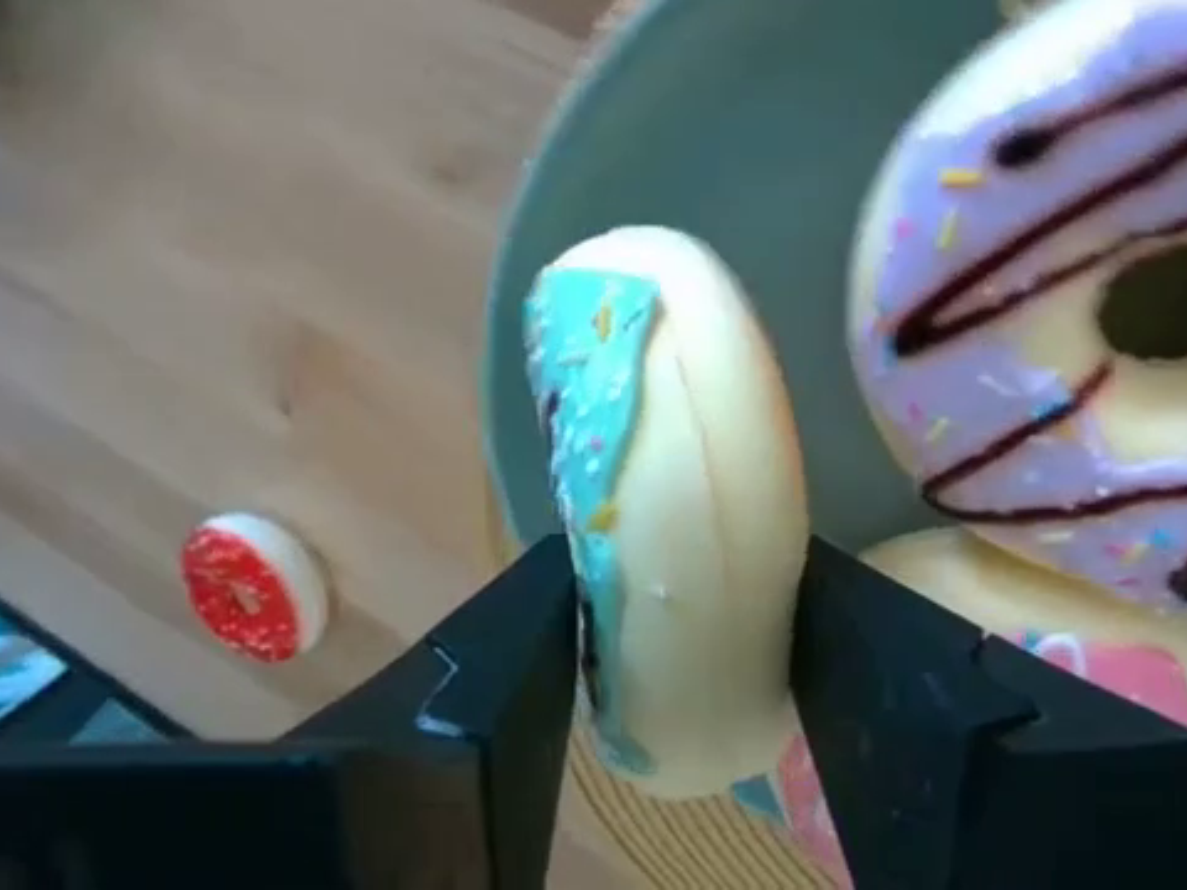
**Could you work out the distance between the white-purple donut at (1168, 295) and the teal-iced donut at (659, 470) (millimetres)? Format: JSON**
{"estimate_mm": 75}

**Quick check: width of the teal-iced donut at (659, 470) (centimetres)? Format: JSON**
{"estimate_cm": 2.8}

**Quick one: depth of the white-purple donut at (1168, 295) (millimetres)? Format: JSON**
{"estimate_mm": 106}

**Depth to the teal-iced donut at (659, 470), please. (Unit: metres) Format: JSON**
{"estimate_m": 0.089}

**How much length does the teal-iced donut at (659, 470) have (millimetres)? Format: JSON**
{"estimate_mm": 72}

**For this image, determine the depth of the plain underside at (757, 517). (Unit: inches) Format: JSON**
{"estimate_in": 3.5}

